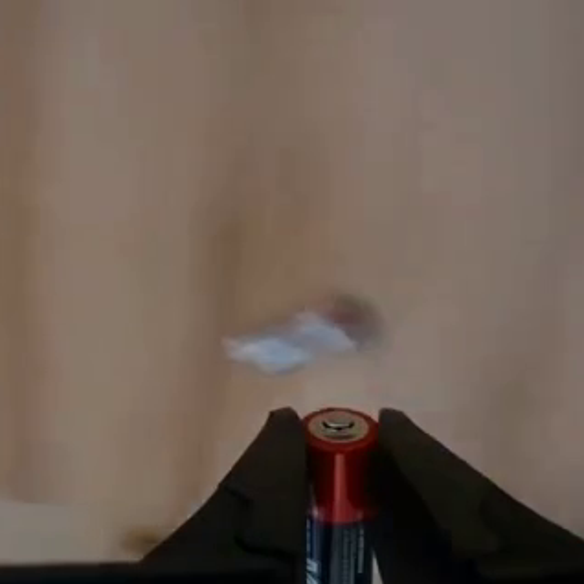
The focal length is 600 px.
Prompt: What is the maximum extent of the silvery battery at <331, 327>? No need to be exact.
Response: Approx. 0.06 m

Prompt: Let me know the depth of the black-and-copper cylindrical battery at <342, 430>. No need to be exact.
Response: Approx. 0.09 m

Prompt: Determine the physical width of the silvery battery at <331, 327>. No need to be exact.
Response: Approx. 0.02 m

